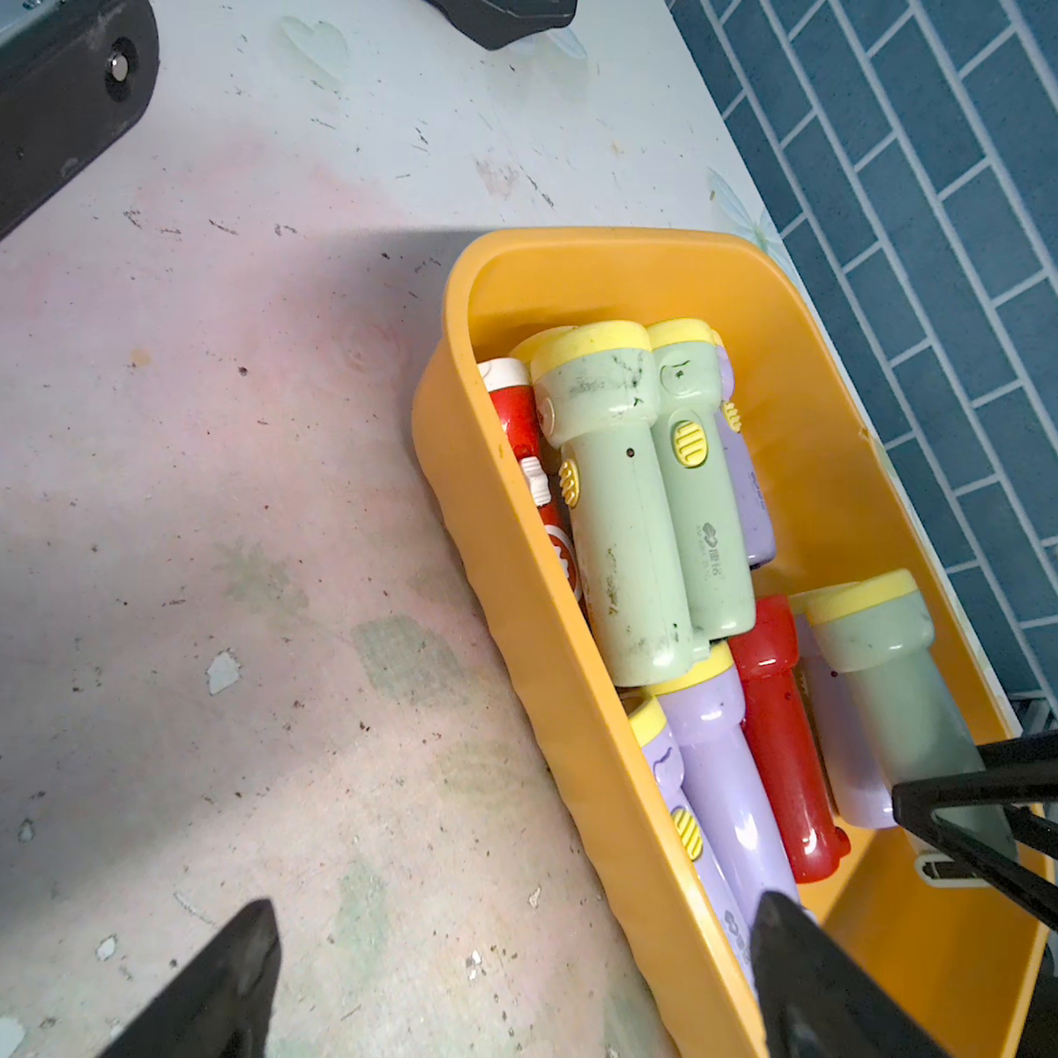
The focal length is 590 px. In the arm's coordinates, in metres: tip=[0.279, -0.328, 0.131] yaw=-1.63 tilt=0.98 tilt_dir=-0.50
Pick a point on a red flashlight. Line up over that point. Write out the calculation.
Red flashlight: at (766, 651)
Going straight down, the gripper lands at: (310, 861)
Gap right in the image ≈ 0.177 m
Gap up in the image ≈ 0.076 m
Image right, in the arm's axes = (cos(yaw), sin(yaw)) = (cos(-1.63), sin(-1.63)) = (-0.059, -0.998)
Image up, in the arm's axes = (-sin(yaw), cos(yaw)) = (0.998, -0.059)
Move = gap right × image right + gap up × image up = 0.177 × (-0.059, -0.998) + 0.076 × (0.998, -0.059) = (0.065, -0.181) m
New position = tip + move = (0.279, -0.328) + (0.065, -0.181) = (0.344, -0.509) m
Length of the move = √(0.065² + (-0.181)²) = 0.192 m
Lined up already (within 0.02 m)? 0.192 ≥ 0.02, so no
